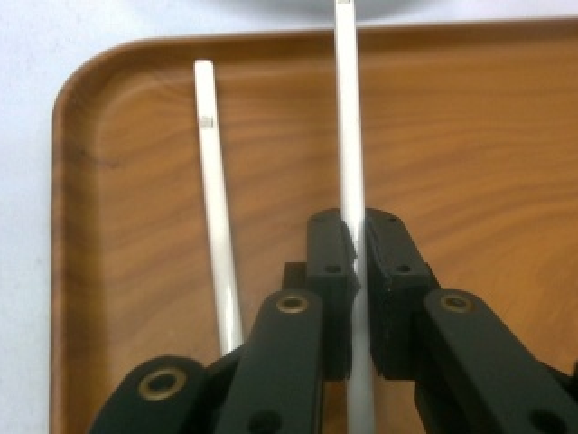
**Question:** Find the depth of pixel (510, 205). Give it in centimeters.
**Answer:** 13.8

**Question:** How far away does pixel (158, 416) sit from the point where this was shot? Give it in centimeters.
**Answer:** 5.0

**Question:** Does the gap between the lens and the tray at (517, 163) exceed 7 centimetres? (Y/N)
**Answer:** Y.

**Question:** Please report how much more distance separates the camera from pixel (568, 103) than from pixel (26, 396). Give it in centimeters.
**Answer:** 7.0

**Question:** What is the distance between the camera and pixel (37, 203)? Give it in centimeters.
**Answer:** 12.4

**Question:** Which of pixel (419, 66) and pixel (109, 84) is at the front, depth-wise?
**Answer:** pixel (109, 84)

